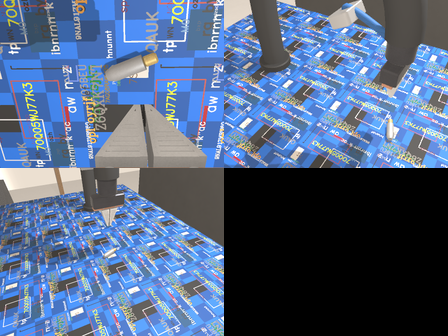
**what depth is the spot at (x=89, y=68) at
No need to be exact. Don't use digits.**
two hundred seventy-two millimetres

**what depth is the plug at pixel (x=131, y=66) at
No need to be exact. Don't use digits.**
two hundred fifty-two millimetres

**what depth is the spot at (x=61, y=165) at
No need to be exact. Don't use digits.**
three hundred thirty-eight millimetres

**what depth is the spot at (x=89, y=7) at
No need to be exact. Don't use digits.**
two hundred forty-three millimetres

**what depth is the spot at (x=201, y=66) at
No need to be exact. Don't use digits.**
two hundred sixty-three millimetres

